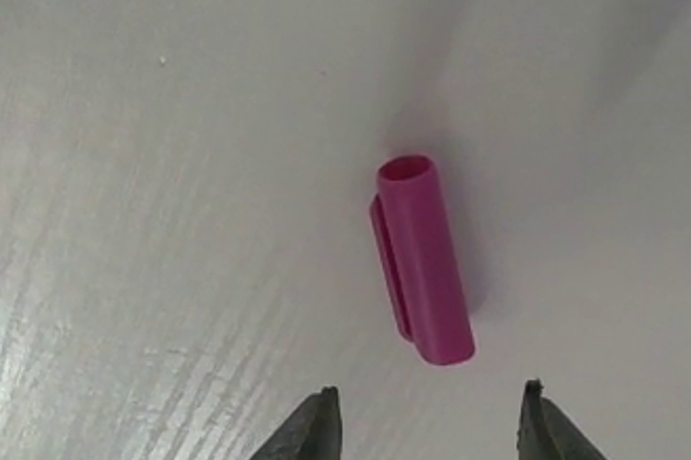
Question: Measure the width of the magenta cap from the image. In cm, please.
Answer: 1.4 cm

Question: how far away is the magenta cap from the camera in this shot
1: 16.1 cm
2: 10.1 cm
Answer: 1: 16.1 cm

